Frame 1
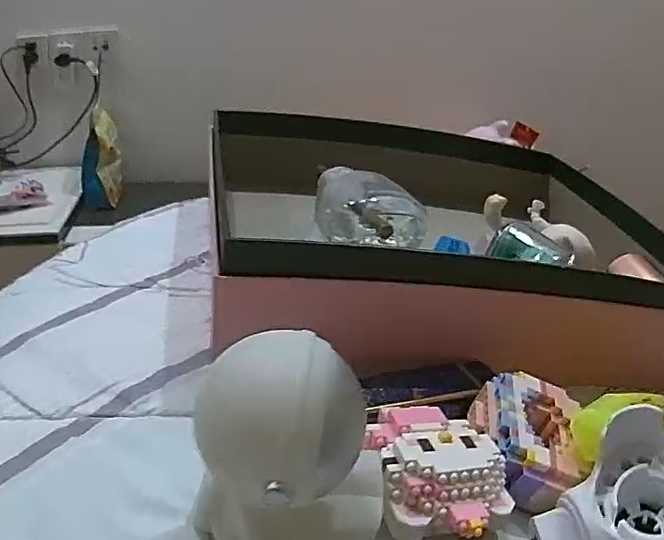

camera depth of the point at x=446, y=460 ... 161 mm.
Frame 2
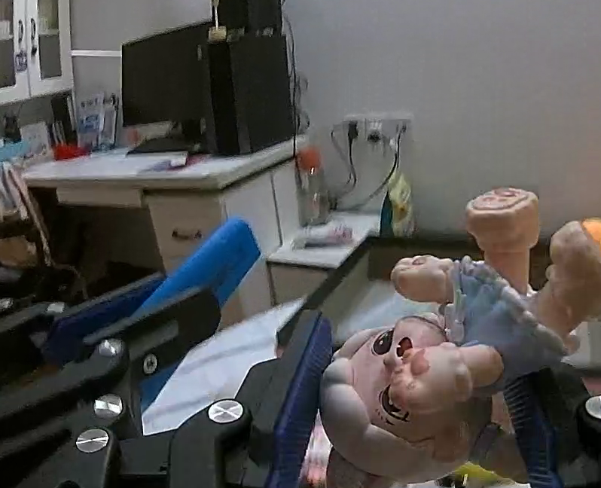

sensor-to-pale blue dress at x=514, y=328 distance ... 76 mm.
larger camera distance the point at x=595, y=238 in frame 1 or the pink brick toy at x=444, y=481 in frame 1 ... The point at x=595, y=238 in frame 1.
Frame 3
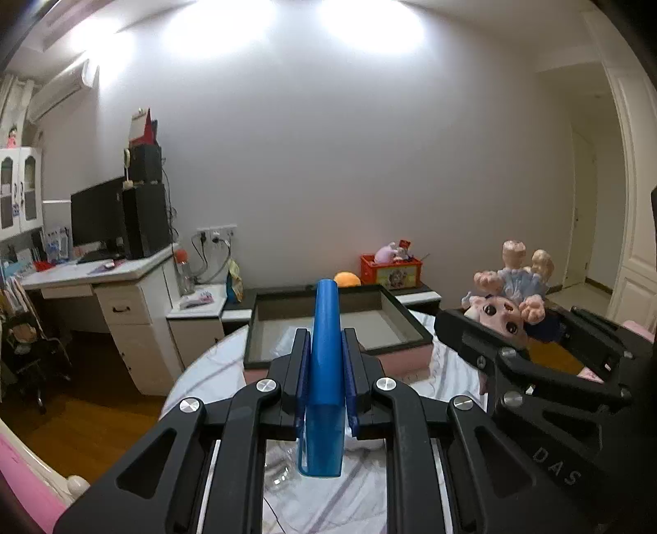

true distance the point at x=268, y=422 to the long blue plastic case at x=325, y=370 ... 38 mm.
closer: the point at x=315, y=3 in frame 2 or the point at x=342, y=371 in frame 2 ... The point at x=342, y=371 in frame 2.
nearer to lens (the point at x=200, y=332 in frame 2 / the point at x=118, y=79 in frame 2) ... The point at x=200, y=332 in frame 2.
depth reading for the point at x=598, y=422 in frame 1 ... 172 mm.
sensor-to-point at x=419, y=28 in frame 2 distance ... 1309 mm.
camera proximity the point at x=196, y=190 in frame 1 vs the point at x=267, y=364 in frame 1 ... The point at x=267, y=364 in frame 1.
